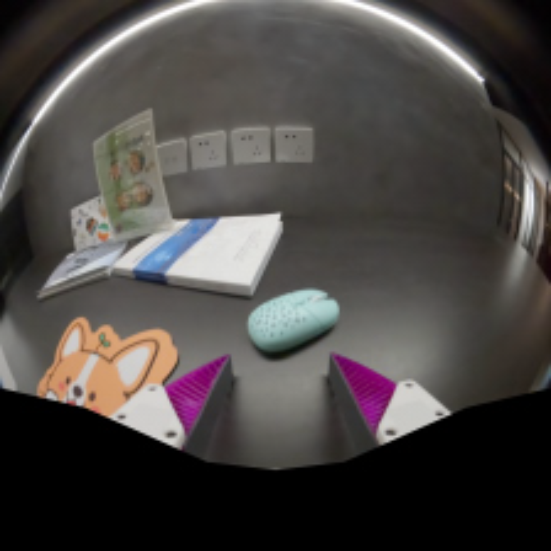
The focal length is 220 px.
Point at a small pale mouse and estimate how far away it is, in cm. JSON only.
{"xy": [286, 323], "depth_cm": 21.1}
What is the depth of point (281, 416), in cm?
15.7
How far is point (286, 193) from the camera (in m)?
0.51
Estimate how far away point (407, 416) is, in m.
0.06
